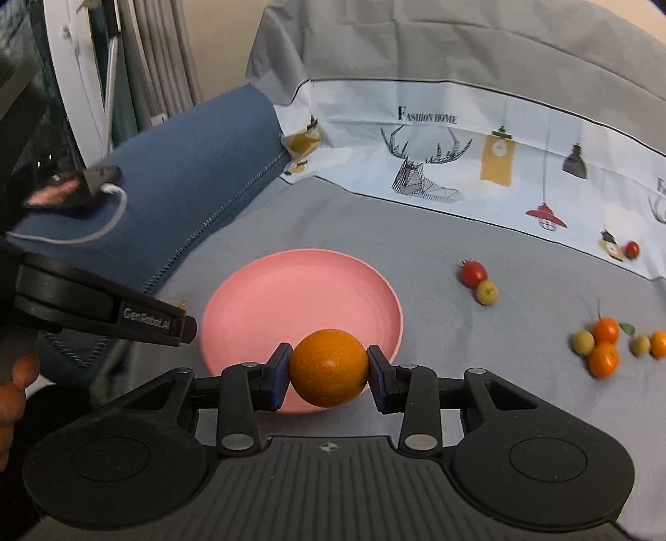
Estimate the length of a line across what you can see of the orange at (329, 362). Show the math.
Physical size ≈ 3.3 cm
Endpoints: (329, 328), (329, 407)
Apparent size = 407 - 328 = 79 px
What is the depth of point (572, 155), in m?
0.432
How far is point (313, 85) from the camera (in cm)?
53.2
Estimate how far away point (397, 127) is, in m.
0.555
